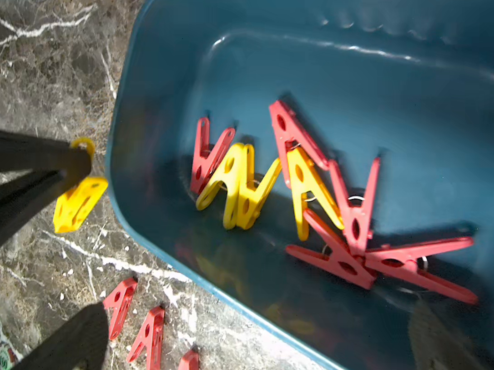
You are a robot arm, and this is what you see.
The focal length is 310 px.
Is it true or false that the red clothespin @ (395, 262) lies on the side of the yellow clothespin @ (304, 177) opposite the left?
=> true
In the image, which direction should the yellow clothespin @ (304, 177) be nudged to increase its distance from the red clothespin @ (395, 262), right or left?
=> left
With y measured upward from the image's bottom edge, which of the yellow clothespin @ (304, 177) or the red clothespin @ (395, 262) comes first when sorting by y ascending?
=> the red clothespin
